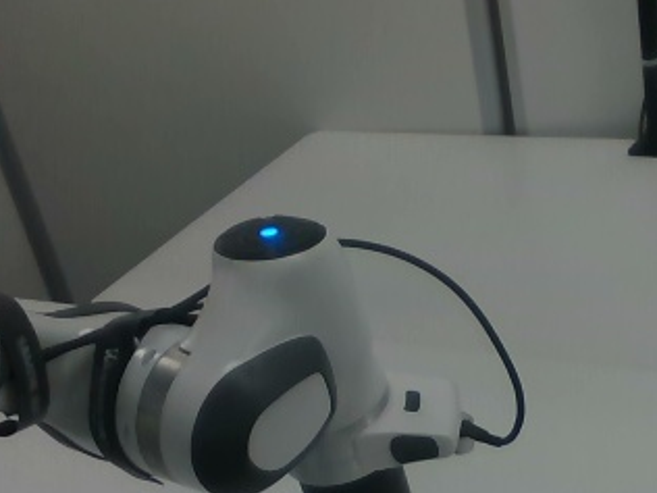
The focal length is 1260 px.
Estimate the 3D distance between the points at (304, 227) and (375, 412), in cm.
13.4
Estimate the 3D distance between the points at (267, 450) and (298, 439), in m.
0.024
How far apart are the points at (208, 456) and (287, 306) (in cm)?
10.2
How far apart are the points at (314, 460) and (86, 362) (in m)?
0.159
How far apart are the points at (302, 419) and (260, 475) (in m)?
0.042
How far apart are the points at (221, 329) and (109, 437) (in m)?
0.098
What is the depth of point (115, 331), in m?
0.773
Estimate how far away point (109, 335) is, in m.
0.771
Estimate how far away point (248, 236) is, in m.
0.768
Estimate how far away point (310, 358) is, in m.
0.757
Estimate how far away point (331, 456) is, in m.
0.831
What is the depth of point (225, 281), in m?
0.748
